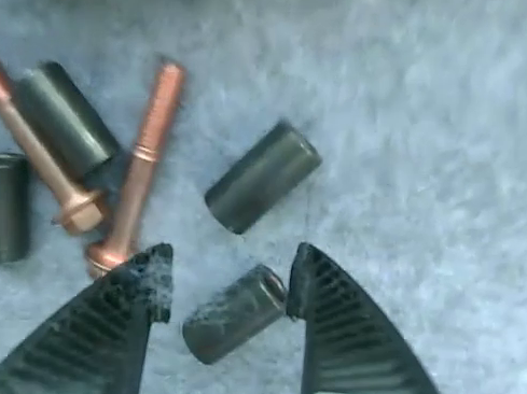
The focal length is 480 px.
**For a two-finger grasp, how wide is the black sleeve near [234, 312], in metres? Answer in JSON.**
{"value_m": 0.017}

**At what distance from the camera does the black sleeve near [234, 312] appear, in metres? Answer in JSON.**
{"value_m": 0.153}

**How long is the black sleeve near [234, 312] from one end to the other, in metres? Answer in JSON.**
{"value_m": 0.037}

